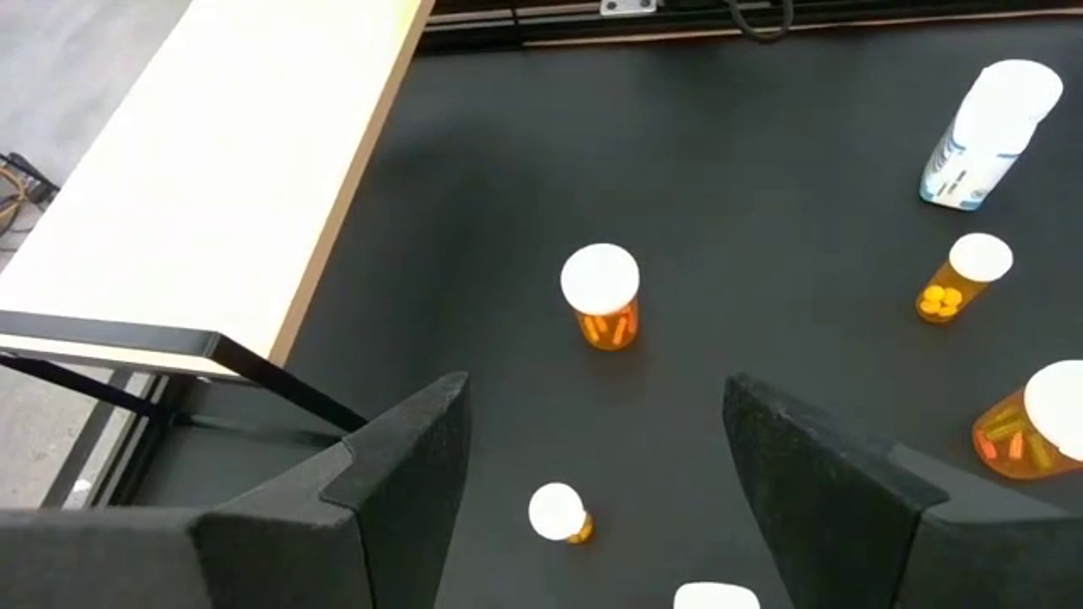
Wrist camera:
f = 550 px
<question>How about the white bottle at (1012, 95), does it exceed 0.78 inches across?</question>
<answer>Yep.</answer>
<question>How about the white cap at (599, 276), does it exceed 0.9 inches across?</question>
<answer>Yep.</answer>
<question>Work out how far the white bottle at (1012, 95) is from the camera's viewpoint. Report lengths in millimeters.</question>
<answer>304 millimeters from the camera.</answer>
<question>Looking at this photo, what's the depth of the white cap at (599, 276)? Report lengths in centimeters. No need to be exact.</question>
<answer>It's about 32 centimeters away.</answer>
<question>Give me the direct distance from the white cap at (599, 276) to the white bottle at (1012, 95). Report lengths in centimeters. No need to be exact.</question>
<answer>approx 25 centimeters</answer>
